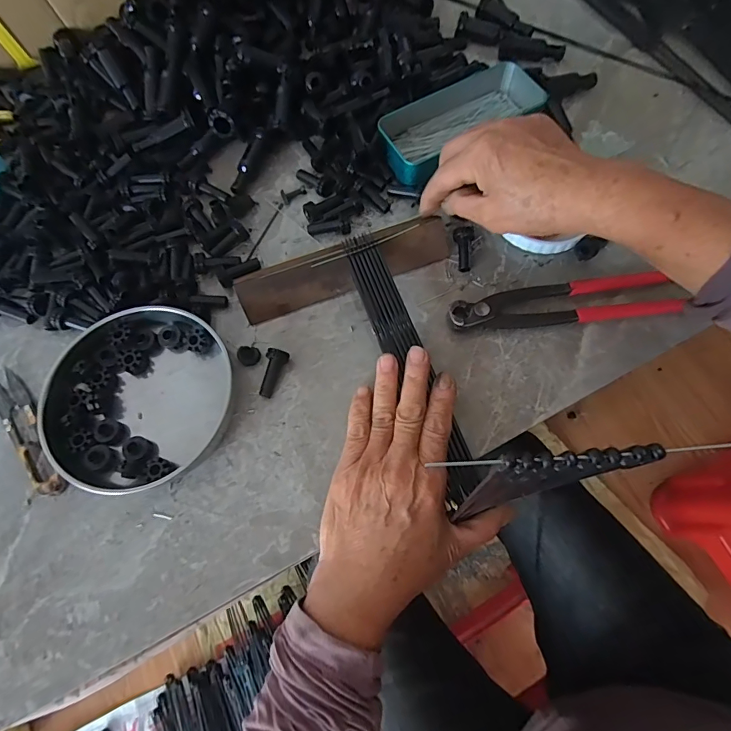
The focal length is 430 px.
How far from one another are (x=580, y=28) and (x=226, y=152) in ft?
1.385

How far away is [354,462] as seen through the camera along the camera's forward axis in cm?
29.5

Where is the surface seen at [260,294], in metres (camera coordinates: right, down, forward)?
(-0.086, -0.058, 0.352)

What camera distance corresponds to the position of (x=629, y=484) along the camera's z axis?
3.531 feet

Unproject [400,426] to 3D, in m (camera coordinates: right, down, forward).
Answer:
(0.024, 0.043, 0.301)

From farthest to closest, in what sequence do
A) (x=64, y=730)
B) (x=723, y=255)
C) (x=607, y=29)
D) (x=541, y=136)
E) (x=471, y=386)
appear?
(x=64, y=730) → (x=607, y=29) → (x=471, y=386) → (x=541, y=136) → (x=723, y=255)

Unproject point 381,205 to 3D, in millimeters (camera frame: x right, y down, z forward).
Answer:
(15, -147, 396)

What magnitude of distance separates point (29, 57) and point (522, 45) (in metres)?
0.556

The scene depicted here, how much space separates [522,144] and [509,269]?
0.113m

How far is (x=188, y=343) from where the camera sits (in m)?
0.347

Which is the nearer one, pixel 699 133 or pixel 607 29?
pixel 699 133

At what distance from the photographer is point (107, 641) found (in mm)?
286

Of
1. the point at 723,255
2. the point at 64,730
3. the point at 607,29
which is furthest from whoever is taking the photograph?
the point at 64,730

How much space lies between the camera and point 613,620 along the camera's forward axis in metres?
0.437

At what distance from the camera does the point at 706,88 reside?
439 mm

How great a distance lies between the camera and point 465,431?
1.055 ft

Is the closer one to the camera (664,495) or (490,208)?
(490,208)

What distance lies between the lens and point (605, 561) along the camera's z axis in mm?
460

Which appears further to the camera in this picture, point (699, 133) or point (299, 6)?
point (299, 6)

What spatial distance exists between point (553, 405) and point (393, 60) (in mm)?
367

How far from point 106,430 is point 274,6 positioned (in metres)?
0.491

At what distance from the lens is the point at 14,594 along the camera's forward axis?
298mm

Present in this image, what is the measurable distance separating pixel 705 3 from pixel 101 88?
0.657m
